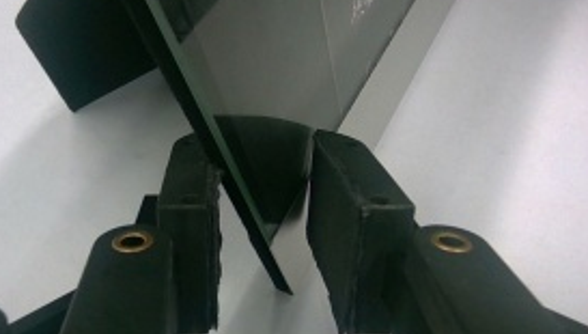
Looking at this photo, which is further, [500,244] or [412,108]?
[412,108]

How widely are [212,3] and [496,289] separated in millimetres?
59

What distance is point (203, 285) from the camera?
7.9 cm

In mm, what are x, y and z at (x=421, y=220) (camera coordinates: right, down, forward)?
(35, 15, 137)

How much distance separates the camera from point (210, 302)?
0.266 feet

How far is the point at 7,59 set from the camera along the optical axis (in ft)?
0.55

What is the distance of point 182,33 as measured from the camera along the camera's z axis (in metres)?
0.07

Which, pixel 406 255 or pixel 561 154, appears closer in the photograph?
pixel 406 255

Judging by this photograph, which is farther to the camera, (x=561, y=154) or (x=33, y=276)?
(x=561, y=154)

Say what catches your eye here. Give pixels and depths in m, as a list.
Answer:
- black prop [72, 39]: 0.142 m
- panel [298, 31]: 0.092 m

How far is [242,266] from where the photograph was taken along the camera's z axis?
128 millimetres

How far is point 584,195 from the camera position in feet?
0.47

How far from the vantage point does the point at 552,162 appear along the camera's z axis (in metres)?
0.15

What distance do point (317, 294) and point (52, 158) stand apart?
0.10 meters

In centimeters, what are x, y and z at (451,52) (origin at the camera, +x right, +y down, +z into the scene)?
(5.3, -3.9, 17.0)

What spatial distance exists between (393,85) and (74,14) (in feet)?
0.32

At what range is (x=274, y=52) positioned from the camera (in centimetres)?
8.7

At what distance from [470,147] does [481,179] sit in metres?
0.01
